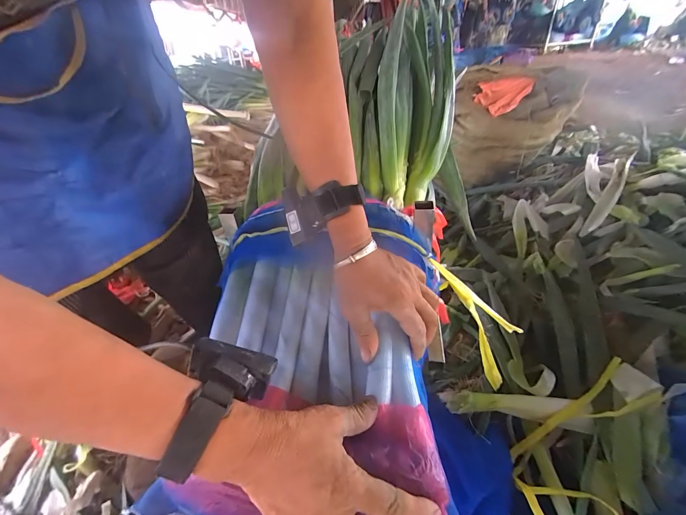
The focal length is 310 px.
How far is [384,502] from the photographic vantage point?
8.82 inches

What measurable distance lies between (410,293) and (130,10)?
0.450 metres

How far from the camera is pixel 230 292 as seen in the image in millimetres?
390

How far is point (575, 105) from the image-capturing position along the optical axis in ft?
3.359

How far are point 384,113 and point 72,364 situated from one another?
0.457 metres

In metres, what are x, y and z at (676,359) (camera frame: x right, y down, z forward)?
(0.592, 0.181, 0.550)

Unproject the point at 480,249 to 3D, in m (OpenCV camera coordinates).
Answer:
(0.414, -0.024, 0.933)

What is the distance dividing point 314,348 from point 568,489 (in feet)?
1.415

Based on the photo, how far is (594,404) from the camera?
526 millimetres

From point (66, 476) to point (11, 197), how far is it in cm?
48.8

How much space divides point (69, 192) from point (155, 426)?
33.3 centimetres

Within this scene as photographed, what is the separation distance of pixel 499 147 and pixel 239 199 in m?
1.010

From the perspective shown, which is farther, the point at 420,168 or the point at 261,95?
the point at 261,95

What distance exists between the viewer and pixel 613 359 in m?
0.554

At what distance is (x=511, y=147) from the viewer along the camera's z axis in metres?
1.117

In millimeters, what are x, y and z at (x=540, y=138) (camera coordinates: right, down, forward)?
(664, -401, 1040)

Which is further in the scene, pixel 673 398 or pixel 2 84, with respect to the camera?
pixel 673 398

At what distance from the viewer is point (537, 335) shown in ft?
2.185

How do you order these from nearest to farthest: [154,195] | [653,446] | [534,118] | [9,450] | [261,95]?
1. [154,195]
2. [653,446]
3. [9,450]
4. [534,118]
5. [261,95]

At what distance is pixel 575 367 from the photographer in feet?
1.916

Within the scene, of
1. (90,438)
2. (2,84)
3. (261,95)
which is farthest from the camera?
(261,95)

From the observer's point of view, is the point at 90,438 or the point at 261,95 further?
the point at 261,95

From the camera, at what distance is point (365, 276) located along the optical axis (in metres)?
0.318
